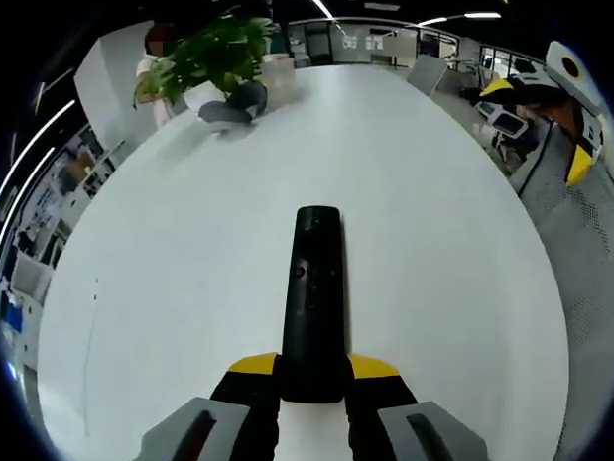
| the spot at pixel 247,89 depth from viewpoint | 40 cm |
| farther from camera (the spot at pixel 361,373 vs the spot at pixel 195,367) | the spot at pixel 195,367 |
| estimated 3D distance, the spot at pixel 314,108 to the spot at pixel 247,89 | 17 cm |
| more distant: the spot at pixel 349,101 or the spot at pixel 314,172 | the spot at pixel 349,101 |
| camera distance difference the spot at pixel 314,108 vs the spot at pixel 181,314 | 25 cm |
